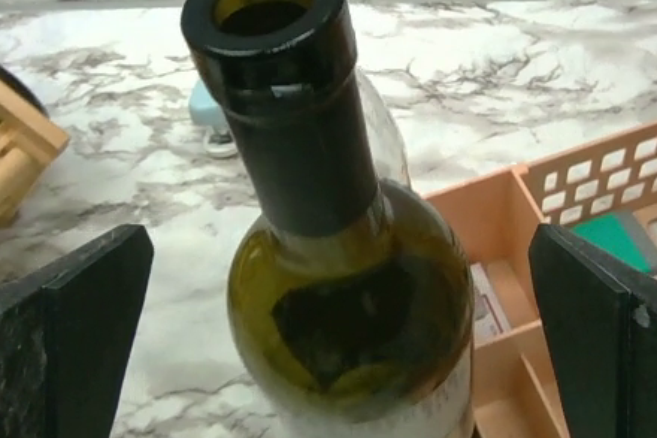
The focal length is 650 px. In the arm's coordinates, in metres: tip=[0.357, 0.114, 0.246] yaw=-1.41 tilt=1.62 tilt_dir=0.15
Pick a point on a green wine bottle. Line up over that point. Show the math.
Green wine bottle: pixel (350, 275)
Going straight down, the gripper lands at: (342, 238)
Gap right in the image ~ -0.001 m
Gap up in the image ~ 0.001 m
Image right, in the arm's axes = (cos(yaw), sin(yaw)) = (cos(-1.41), sin(-1.41)) = (0.160, -0.987)
Image up, in the arm's axes = (-sin(yaw), cos(yaw)) = (0.987, 0.160)
Move = gap right * image right + gap up * image up = -0.001 * (0.160, -0.987) + 0.001 * (0.987, 0.160) = (0.001, 0.001) m
Goal = tip + move = (0.357, 0.114) + (0.001, 0.001) = (0.358, 0.115) m
Length of the move = sqrt(0.001**2 + 0.001**2) = 0.001 m
Lined up to begin with (within 0.02 m)? 0.001 < 0.02, so yes
